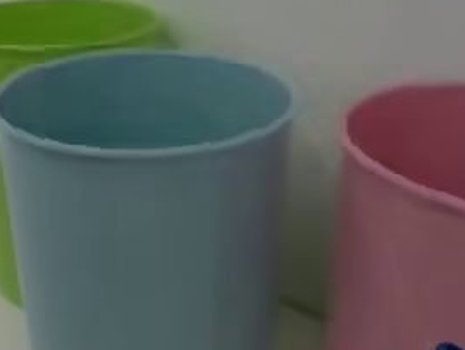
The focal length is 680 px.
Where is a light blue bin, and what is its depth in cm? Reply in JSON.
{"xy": [143, 226], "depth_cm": 31.0}
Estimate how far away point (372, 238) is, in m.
0.29
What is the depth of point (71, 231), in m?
0.32
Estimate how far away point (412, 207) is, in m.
0.27
